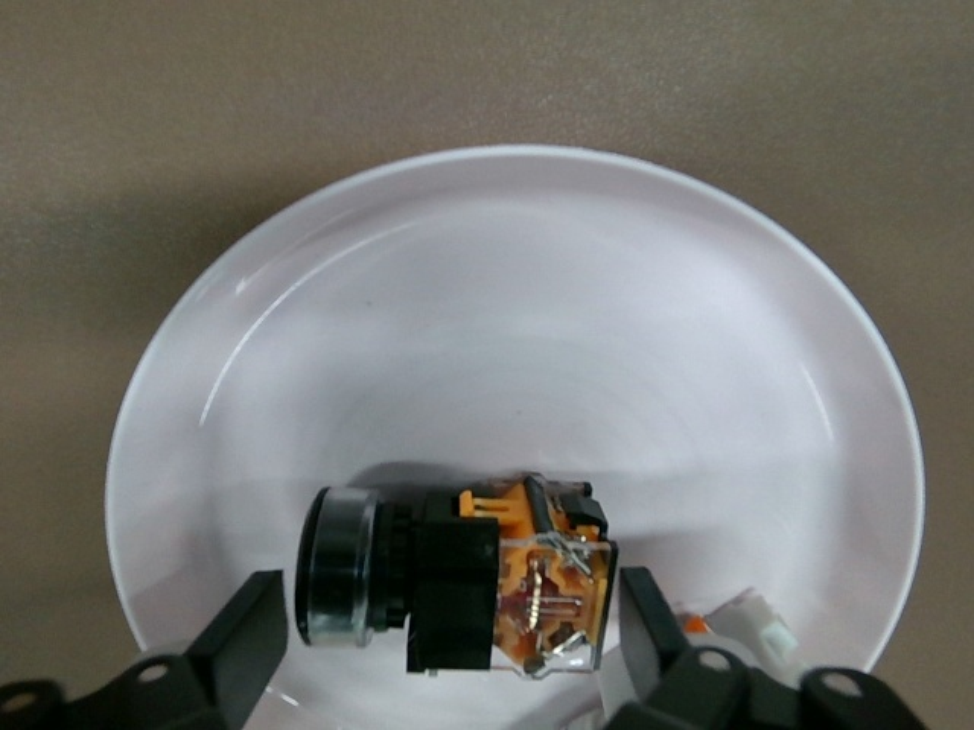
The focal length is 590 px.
[request] wrist cam: the plate at (458, 318) above or below the jaws' center line, how far
Measure in mm. Answer in JSON. Count up as positive.
[reply] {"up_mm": 74}
[request] Give me the side offset to the plate at (458, 318), measured from the fingertips. Measure in mm. Answer in JSON. Positive means left.
[reply] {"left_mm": -4}
[request] Guess how far the plate at (458, 318) is from the lens. Measure in mm. Answer in JSON.
[reply] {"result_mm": 132}
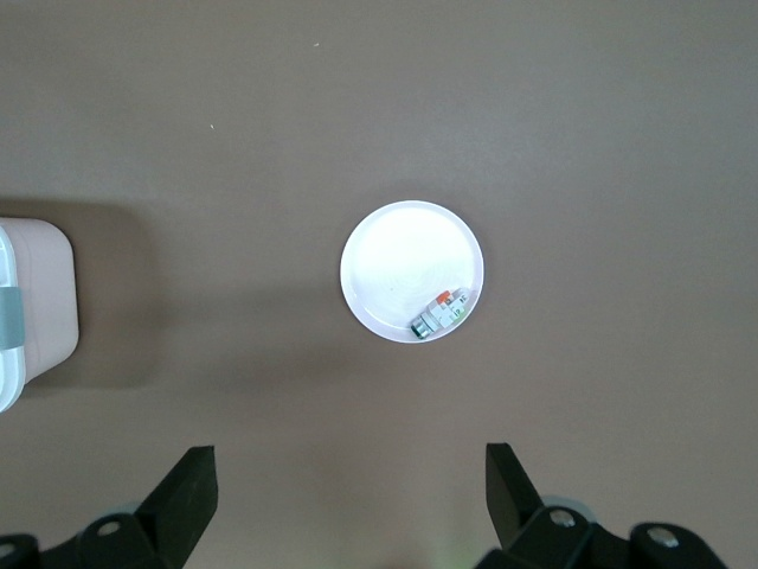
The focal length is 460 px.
[request] wrist cam: the plate at (411, 251) above or below the jaws' center line, how far
Measure in mm. Answer in JSON. Use signs: + is up.
[reply] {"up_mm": 54}
[request] Give me the side offset to the plate at (411, 251), measured from the fingertips. Measure in mm. Answer in JSON. Use signs: + is left.
[reply] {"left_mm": -54}
[request] Guess how far the plate at (411, 251) is from the lens. Measure in mm. Answer in JSON.
[reply] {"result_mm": 598}
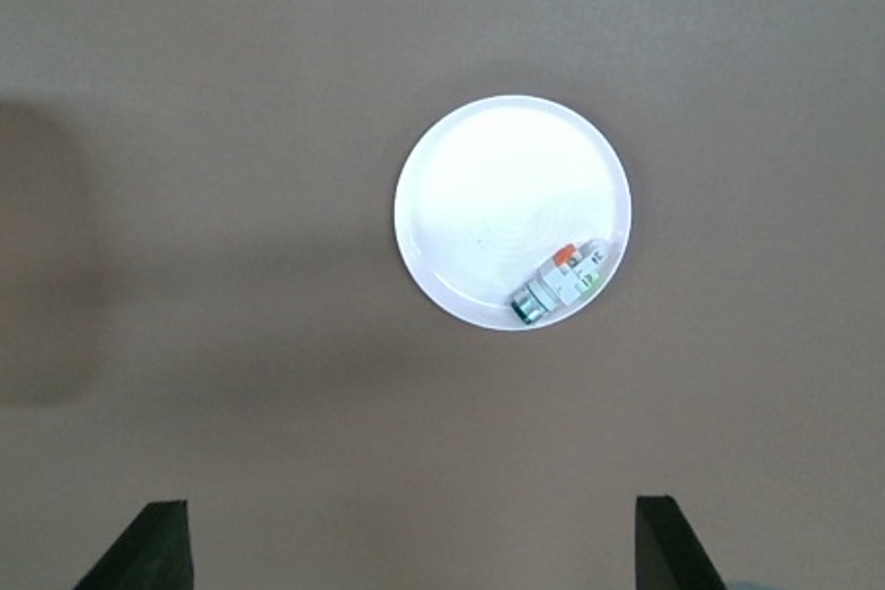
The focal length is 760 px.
[request] wrist cam: the plate at (512, 176) above or below the jaws' center line, how far
Measure in mm. Answer in JSON. Positive means up.
[reply] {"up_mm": 57}
[request] Give me the side offset to the plate at (512, 176), measured from the fingertips. Measure in mm. Answer in JSON. Count left as positive.
[reply] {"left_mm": -54}
[request] Guess how far the plate at (512, 176) is from the lens. Measure in mm. Answer in JSON.
[reply] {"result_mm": 598}
